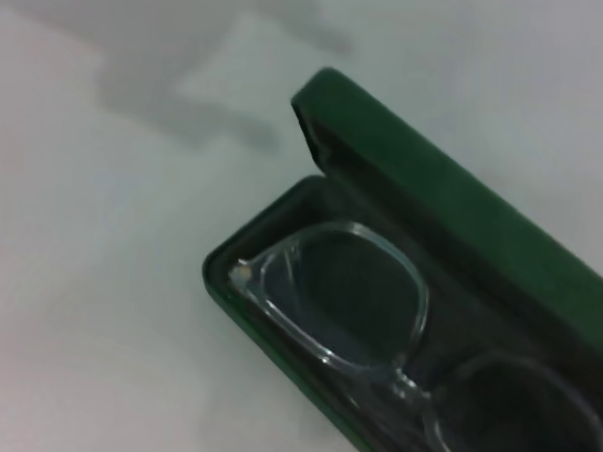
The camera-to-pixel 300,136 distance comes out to 291mm.
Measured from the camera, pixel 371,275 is 242mm away.
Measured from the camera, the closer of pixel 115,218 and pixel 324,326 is pixel 324,326.
